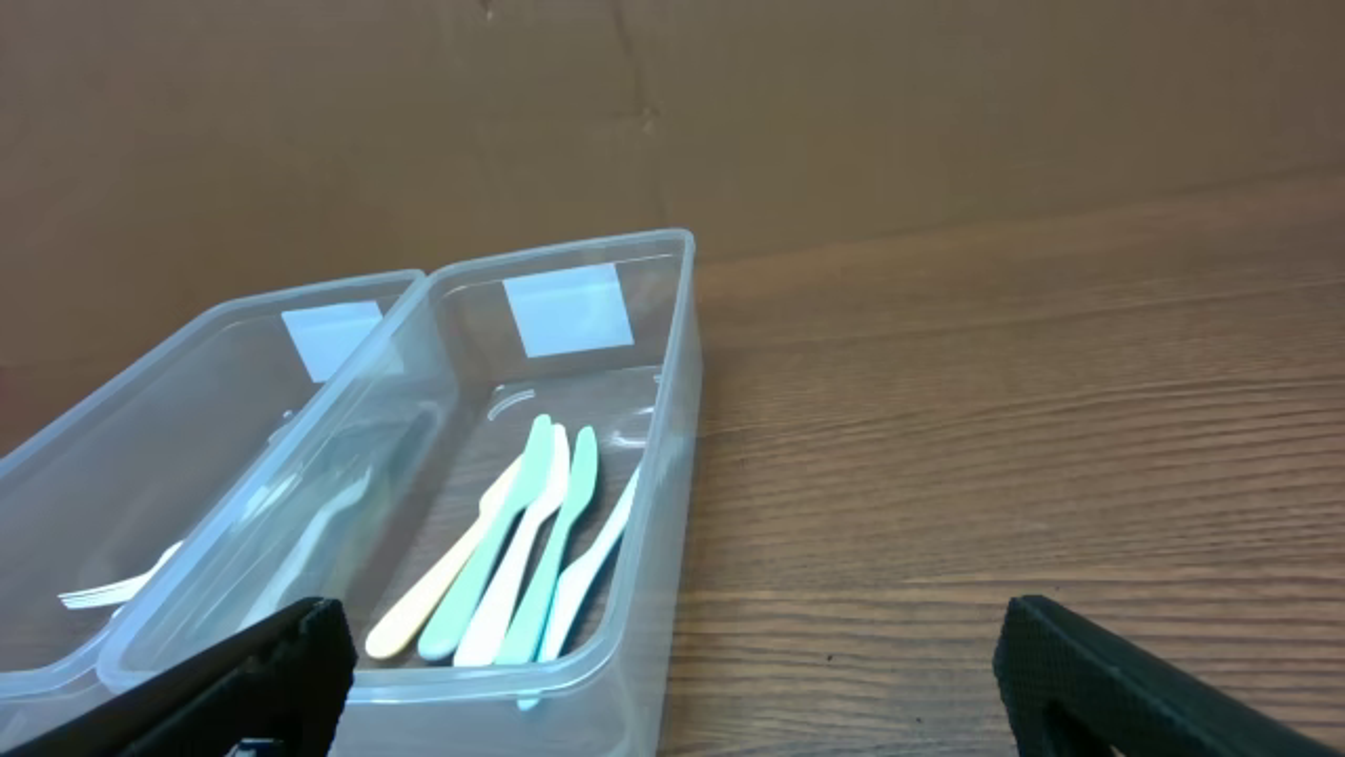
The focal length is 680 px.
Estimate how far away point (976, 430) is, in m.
0.378
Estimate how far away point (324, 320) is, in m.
0.507
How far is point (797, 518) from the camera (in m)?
0.352
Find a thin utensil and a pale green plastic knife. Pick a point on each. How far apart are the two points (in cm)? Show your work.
Thin utensil: pixel (389, 638), depth: about 33.1 cm
Pale green plastic knife: pixel (450, 619), depth: about 33.2 cm
Gap across the image: about 3.1 cm
Depth gap = 33.2 - 33.1 = 0.1 cm
Straight-line distance = sqrt(gap across the image^2 + depth gap^2) = sqrt(3.1^2 + 0.1^2) = 3.1 cm
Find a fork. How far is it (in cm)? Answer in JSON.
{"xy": [72, 600], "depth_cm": 39.0}
